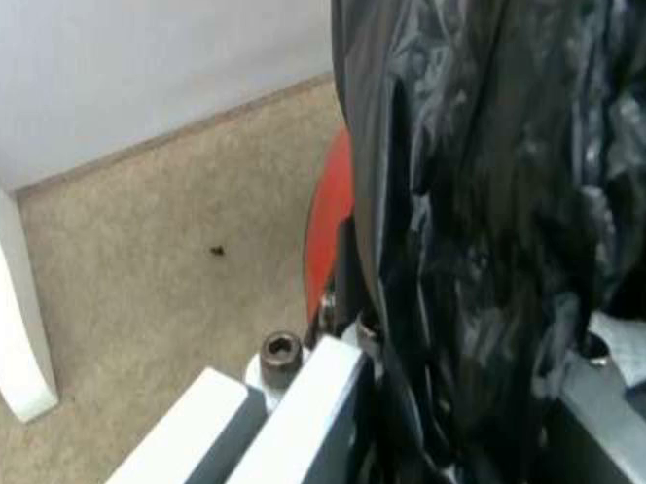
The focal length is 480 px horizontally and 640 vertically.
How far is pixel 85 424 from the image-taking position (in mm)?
378

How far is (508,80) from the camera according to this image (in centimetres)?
6.5

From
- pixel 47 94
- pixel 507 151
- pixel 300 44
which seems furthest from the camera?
pixel 300 44

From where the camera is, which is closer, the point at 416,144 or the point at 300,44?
the point at 416,144

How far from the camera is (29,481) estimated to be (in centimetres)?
36.1

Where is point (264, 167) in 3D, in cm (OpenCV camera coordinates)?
(-5.6, -5.5, 46.6)

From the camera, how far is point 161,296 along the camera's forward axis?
0.417 metres

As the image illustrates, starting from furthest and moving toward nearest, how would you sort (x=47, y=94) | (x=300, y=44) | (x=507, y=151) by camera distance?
(x=300, y=44) → (x=47, y=94) → (x=507, y=151)

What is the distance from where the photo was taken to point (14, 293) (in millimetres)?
352

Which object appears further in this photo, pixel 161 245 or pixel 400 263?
pixel 161 245

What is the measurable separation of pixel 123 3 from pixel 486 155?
299 mm

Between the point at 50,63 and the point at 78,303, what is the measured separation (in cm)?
15.6

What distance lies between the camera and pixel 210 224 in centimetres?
44.3

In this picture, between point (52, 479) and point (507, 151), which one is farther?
point (52, 479)

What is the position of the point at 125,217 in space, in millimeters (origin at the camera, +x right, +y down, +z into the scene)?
(-174, -17, 433)

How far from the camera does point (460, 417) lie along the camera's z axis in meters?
0.076

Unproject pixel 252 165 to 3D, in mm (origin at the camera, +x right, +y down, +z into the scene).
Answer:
(-67, -56, 465)

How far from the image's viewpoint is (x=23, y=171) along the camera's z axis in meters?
0.387

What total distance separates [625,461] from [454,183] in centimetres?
3.7

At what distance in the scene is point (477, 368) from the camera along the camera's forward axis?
0.073m

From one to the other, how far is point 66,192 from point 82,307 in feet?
0.267

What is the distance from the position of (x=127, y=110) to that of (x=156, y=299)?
0.395 feet

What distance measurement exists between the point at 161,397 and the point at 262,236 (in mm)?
132
